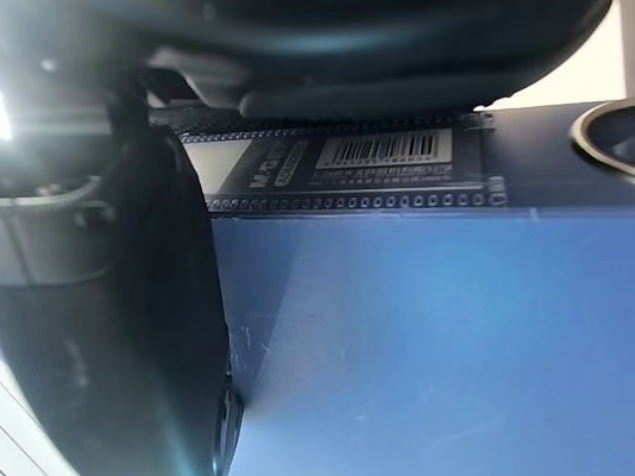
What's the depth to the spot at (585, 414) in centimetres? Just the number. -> 7.9
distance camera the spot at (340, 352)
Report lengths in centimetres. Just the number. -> 8.4
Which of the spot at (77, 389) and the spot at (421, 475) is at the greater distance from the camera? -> spot at (421, 475)
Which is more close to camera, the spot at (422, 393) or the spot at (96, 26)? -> spot at (96, 26)
